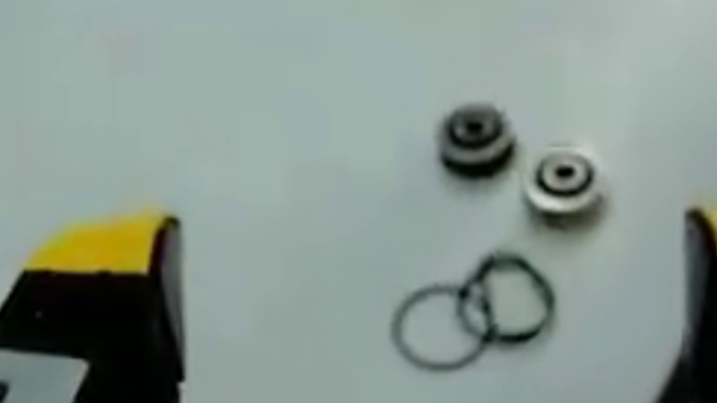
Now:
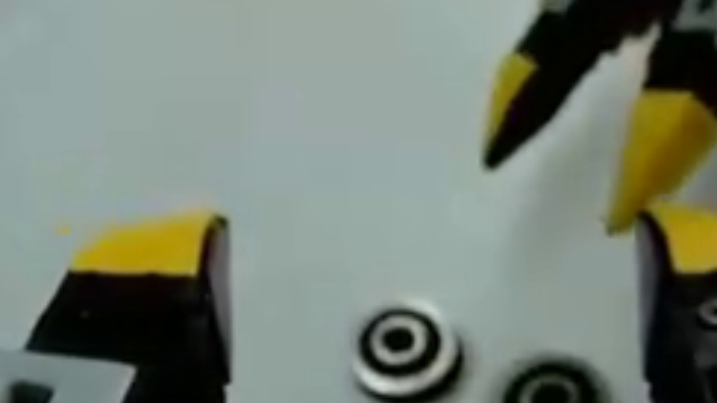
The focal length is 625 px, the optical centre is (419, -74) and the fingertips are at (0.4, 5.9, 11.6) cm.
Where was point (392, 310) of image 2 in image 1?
[471, 106]
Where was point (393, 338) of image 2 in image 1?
[469, 126]
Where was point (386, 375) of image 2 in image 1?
[462, 148]
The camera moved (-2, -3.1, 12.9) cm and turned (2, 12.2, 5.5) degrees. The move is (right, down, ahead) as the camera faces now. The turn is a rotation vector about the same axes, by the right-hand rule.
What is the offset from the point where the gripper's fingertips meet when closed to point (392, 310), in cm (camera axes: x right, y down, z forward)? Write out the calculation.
Same point in image 1: (471, 106)
Lens distortion: too large to triangulate
Depth ≈ 20.2 cm
Right of the camera ≈ -1.0 cm
Down from the camera ≈ 14.3 cm
From the fingertips = (right, down, depth) - fingertips = (-1.0, 14.3, 20.2) - (0.4, 5.9, 11.6) = (-1.4, 8.4, 8.6) cm
Between the fingers? no
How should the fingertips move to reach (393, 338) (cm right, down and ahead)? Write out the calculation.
Same point in image 1: (469, 126)
Lens distortion: too large to triangulate
Depth ≈ 19.0 cm
Right of the camera ≈ -1.0 cm
Down from the camera ≈ 14.9 cm
From the fingertips = (right, down, depth) - fingertips = (-1.0, 14.9, 19.0) - (0.4, 5.9, 11.6) = (-1.4, 9.0, 7.4) cm
Between the fingers? no
